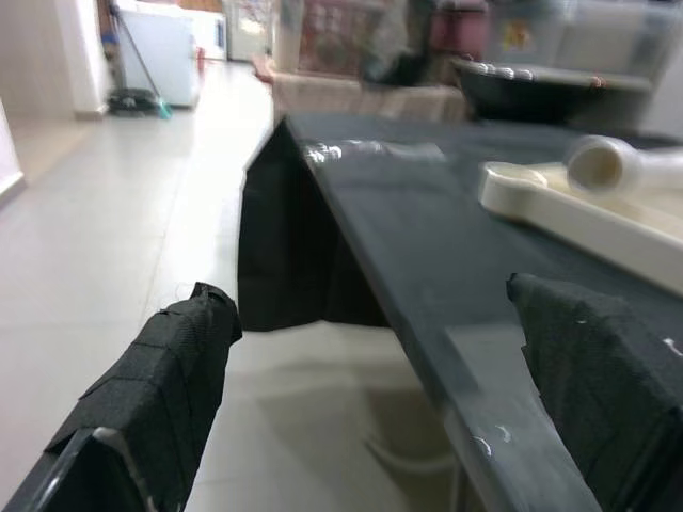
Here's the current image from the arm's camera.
(1) Under 230cm from the camera, pixel column 454, row 73? (Y/N)
Solution: Y
(2) When you look at this photo, can you tell me which of the two, pixel column 633, row 202 or pixel column 379, row 91, is positioned farther away from the camera that took it? Use a full sentence.
Solution: Of pixel column 633, row 202 and pixel column 379, row 91, the one with the larger depth is pixel column 379, row 91.
(3) Is pixel column 642, row 179 or is pixel column 286, row 267 the farther one from the camera? Use a full sentence.
Solution: Ranking pixel column 642, row 179 and pixel column 286, row 267 by depth, the farther comes out as pixel column 286, row 267.
(4) How far away does pixel column 479, row 188 sit from the point where this was shot? (Unit: centimeters) Use a full sentence.
Solution: In camera coordinates, pixel column 479, row 188 has a depth of 49.1cm.
(5) What's the camera depth reading for pixel column 324, row 457? (Unit: centimeters) Use a full sentence.
Solution: From the lens, pixel column 324, row 457 is about 92.2cm away.
(6) I'm wondering how far pixel column 324, row 457 is from pixel column 633, row 202. (Unit: centimeters) Use a full sentence.
Solution: Between pixel column 633, row 202 and pixel column 324, row 457, the distance is 77.5cm.
(7) distance pixel column 454, row 73 and pixel column 479, row 188
(Unit: centimeters) Use a full sentence.
Solution: Going straight from pixel column 454, row 73 to pixel column 479, row 188 covers 69.8cm.
(8) Measure the straight-line distance from pixel column 642, row 179 to pixel column 286, row 267. (Unit: centimeters) Use a full sentence.
Solution: The Euclidean distance from pixel column 642, row 179 to pixel column 286, row 267 measures 60.2cm.
